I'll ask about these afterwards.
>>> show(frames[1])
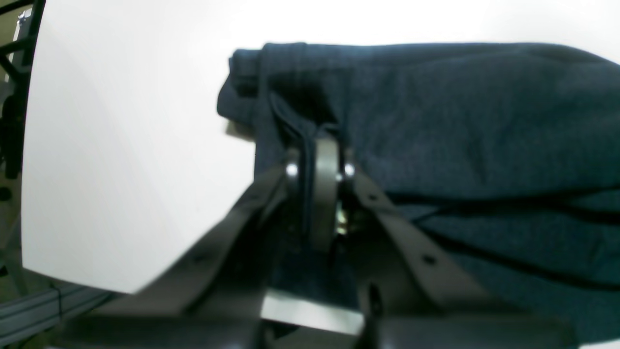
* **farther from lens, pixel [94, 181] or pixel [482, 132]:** pixel [94, 181]
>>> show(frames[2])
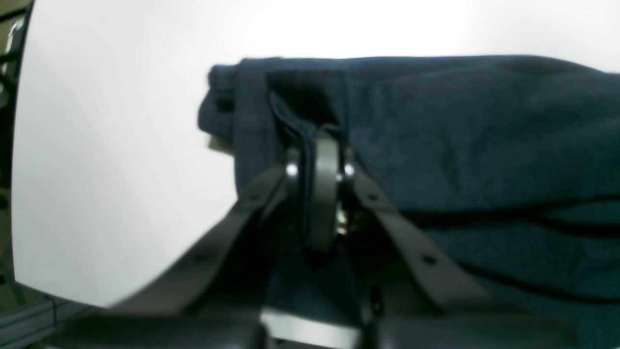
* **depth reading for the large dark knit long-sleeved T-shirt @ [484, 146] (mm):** 118
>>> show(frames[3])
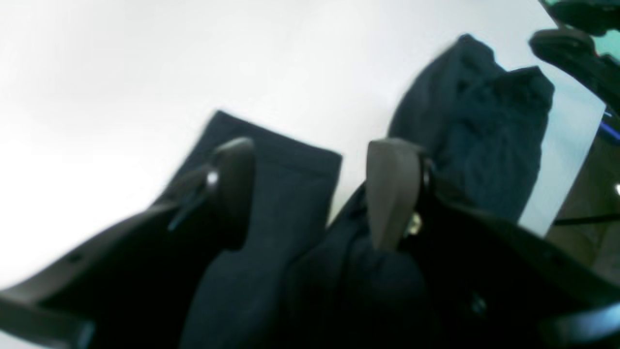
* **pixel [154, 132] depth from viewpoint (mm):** 174
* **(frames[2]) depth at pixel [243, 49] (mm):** 160
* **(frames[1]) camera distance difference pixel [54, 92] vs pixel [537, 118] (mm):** 82
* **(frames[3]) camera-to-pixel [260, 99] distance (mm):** 200
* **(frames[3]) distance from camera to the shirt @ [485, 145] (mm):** 259
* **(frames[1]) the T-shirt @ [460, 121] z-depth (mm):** 120
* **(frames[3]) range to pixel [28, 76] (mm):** 161
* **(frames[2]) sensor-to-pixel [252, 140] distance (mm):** 134
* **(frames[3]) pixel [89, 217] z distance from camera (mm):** 154
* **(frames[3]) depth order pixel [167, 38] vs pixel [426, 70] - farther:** pixel [426, 70]
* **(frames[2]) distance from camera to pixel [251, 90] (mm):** 133
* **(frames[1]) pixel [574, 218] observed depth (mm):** 114
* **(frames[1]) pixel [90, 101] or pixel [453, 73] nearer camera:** pixel [453, 73]
